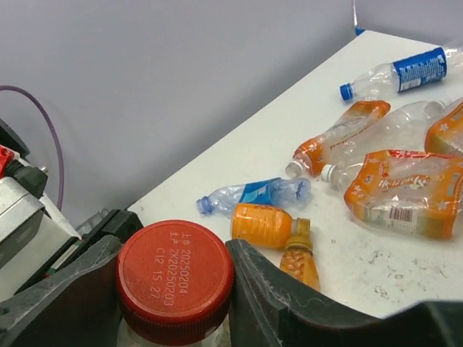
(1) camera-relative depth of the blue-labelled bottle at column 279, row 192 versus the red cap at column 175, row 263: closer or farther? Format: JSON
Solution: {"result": "farther"}
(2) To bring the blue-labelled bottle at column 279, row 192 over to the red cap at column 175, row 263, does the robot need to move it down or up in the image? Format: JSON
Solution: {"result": "down"}
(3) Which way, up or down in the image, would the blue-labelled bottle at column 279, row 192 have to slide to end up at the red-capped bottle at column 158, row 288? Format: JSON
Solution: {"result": "down"}
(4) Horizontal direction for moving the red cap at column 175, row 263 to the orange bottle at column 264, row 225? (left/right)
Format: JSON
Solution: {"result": "right"}
